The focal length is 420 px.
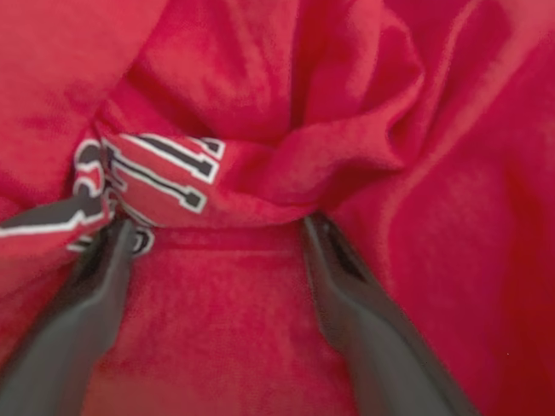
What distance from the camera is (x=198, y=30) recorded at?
9.4cm

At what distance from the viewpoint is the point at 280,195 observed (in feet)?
0.315

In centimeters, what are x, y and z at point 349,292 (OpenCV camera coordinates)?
(1.3, 1.6, 8.3)

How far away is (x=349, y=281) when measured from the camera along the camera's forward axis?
86 mm

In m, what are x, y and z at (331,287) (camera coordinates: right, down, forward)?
(0.010, 0.016, 0.086)

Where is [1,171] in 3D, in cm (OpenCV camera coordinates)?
(-5.8, -0.8, 7.9)

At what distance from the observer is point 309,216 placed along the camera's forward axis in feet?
0.329

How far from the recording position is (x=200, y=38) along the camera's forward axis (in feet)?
0.307

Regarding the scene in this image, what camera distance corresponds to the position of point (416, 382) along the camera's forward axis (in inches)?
2.71

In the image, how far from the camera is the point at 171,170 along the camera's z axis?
8.7 cm

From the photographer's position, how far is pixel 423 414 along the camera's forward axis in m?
0.066

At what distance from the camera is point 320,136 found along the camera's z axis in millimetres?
91
